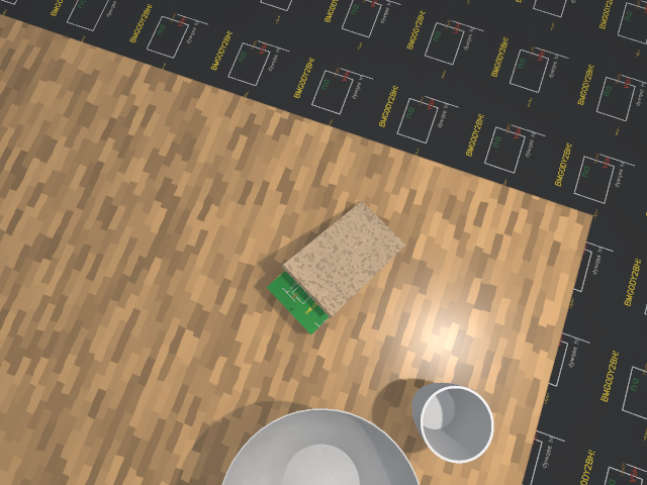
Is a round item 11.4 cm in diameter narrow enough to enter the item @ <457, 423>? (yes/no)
no
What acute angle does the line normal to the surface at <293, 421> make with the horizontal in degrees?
26°
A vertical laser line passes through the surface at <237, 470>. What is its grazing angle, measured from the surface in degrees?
20°
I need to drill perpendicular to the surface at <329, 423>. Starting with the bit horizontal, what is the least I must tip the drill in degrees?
32°
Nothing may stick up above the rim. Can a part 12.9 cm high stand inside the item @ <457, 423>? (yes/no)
no
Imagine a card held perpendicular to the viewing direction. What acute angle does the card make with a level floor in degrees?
10°
